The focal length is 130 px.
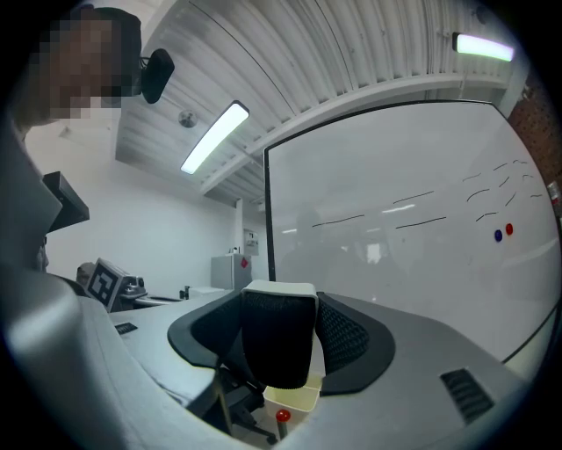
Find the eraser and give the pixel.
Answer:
(277,347)

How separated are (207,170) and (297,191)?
8.415ft

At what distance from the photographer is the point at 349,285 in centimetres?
27.1

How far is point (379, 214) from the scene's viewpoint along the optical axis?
0.901 ft

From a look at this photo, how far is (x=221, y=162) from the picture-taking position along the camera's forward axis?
2140 millimetres

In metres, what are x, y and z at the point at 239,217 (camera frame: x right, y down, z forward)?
(-1.060, -0.190, 3.214)

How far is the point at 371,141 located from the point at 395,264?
0.351 metres

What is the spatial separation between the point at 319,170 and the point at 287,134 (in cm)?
155.6

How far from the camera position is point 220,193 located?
10.013 feet

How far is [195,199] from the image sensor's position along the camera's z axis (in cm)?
245.7

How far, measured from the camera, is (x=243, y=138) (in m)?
1.755

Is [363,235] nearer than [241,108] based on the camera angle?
Yes

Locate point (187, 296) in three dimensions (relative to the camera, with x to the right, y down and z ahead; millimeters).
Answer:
(-1506, 1142, 1707)

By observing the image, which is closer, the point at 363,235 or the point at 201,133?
the point at 363,235

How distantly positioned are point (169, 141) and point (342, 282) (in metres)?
2.609

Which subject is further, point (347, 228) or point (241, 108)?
point (241, 108)

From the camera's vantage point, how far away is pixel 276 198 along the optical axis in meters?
0.433

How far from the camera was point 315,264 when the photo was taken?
1.051 ft
